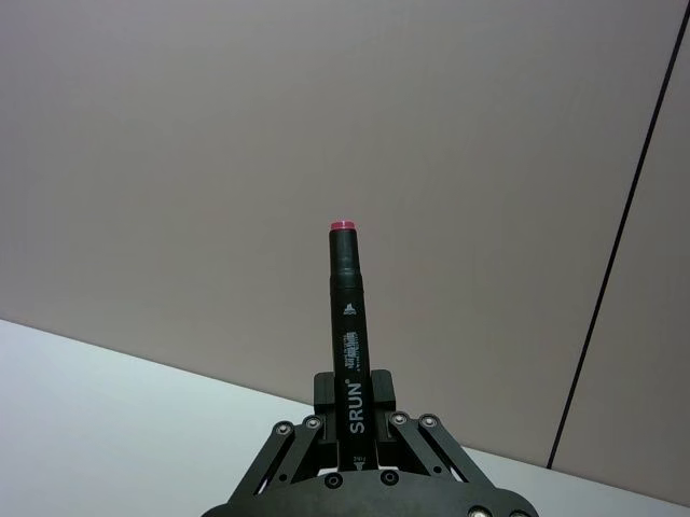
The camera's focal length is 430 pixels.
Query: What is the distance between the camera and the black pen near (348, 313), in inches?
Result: 6.3 inches
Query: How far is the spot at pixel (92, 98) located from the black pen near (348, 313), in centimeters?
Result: 50.5 centimeters
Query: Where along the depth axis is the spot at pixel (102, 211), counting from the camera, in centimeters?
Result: 54.2 centimeters
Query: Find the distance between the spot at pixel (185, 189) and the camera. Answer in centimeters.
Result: 50.1 centimeters
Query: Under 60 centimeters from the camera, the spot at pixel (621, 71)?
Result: yes
